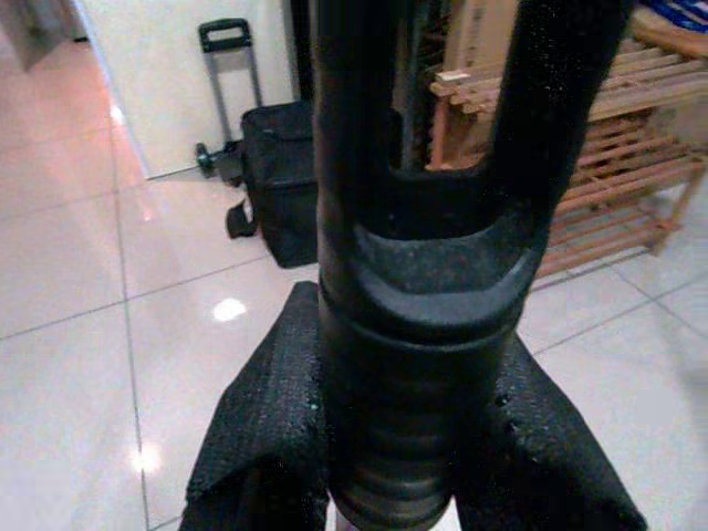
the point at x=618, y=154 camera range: 0.94 m
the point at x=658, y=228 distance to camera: 1.03 m
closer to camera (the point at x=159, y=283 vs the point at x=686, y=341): The point at x=686, y=341
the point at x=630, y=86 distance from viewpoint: 0.76 m
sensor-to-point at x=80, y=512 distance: 0.73 m
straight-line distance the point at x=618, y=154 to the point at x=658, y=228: 0.22 m
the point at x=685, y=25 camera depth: 0.99 m
